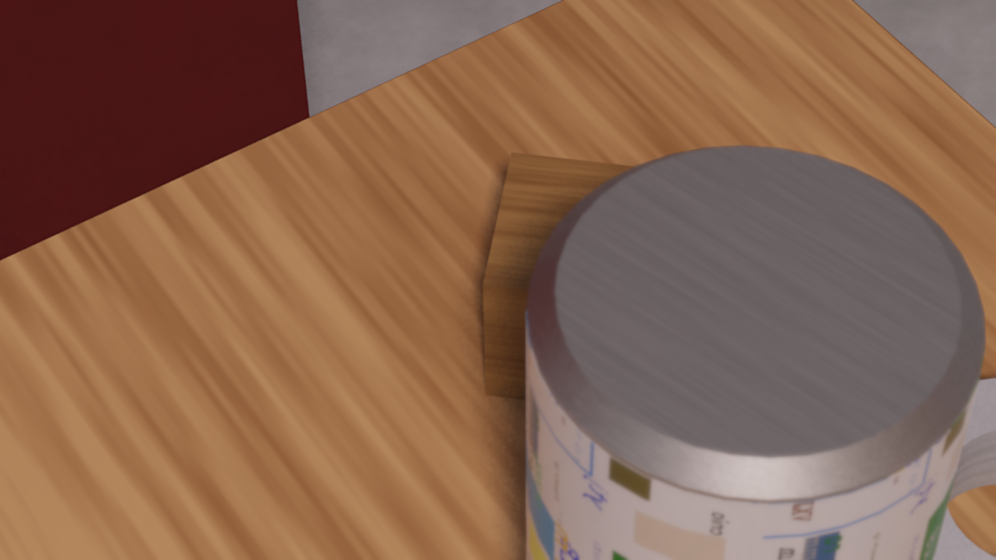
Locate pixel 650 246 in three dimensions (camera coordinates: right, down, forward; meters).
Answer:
(0.022, -0.005, 0.324)

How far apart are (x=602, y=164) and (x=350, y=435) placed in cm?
7.6

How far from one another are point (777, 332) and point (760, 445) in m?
0.020

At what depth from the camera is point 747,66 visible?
522mm

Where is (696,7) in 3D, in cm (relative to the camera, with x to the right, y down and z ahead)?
(4.8, -6.6, 53.5)

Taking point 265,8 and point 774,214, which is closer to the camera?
point 774,214

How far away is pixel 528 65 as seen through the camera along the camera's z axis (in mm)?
522

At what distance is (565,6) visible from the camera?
535mm

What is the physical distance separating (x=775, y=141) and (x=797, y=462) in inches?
8.45

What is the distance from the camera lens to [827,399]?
0.306 metres

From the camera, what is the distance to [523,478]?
1.465 ft

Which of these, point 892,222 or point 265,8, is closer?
point 892,222

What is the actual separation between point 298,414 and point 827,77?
0.501 ft

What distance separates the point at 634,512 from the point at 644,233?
0.137 feet

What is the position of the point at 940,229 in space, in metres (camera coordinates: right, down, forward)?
(0.066, -0.008, 0.330)

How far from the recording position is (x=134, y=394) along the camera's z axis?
46.1 centimetres

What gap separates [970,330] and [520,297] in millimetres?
134

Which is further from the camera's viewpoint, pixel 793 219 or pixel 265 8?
pixel 265 8

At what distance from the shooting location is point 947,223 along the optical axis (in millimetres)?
489

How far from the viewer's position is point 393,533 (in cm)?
43.8

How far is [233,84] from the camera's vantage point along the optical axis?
3.039ft
